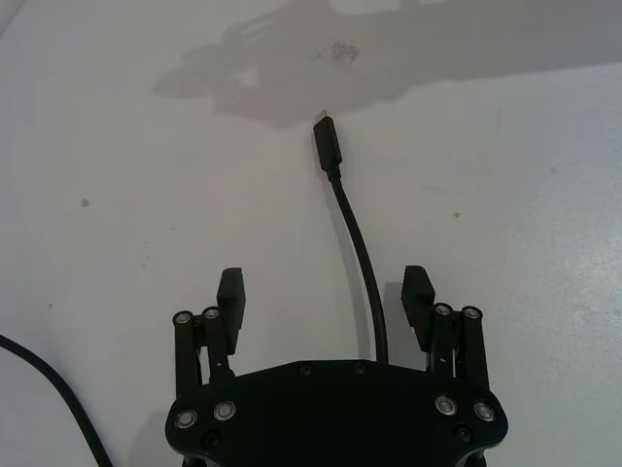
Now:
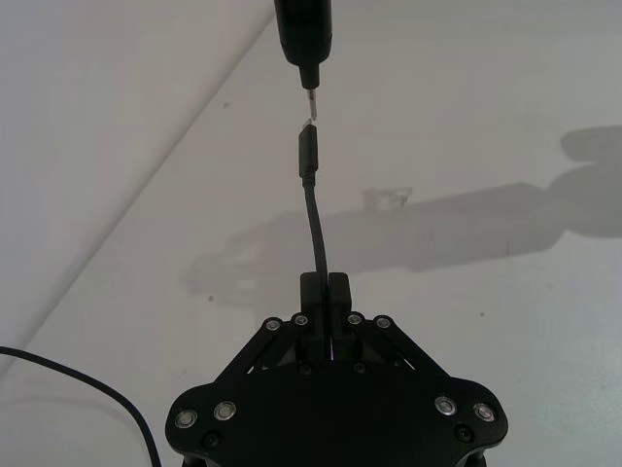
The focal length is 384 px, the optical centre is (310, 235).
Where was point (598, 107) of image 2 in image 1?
out of view
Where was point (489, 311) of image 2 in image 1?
[466, 207]
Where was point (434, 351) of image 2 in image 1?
[388, 264]
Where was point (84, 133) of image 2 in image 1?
out of view
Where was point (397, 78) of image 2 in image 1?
out of view
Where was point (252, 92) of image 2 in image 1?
out of view
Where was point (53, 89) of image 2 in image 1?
out of view
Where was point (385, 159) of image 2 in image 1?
out of view
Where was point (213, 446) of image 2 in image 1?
on the gripper
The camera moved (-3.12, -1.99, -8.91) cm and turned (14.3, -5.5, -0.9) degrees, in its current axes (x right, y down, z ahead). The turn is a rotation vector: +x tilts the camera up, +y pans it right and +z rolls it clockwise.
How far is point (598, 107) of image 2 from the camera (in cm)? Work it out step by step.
In image 1: out of view, so can't triangulate
Depth ≈ 32.7 cm
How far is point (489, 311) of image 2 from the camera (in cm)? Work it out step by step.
In image 1: (466, 207)
Lens distortion: small
With the camera's turn undone = (466, 207) rotated by (-14.3, 5.5, 0.9) degrees = (513, 308)
Parallax in x = 513 − 489 = 24 px
Pixels from centre = 513 − 310 = 203 px
Depth = (focal length × move right − pixels from centre × move ahead) / parallax = (384 × (-3.12) − 203 × (-8.91)) / 24 = (-1198.08 − (-1808.73)) / 24 = 610.65 / 24 = 25.4 cm
